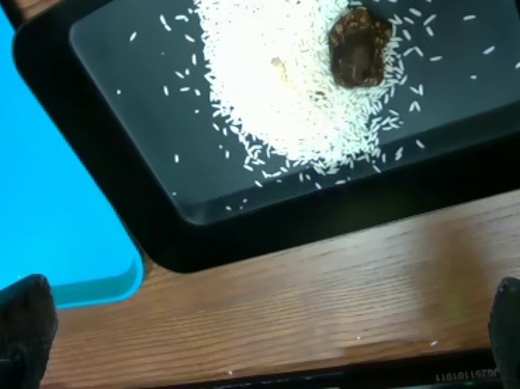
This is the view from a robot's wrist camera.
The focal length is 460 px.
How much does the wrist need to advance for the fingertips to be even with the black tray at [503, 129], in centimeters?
16.9

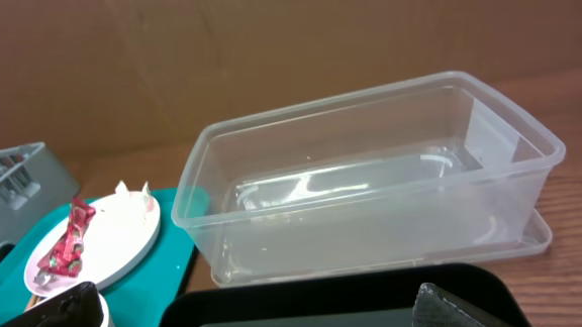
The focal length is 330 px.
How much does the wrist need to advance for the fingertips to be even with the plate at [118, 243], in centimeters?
29.2

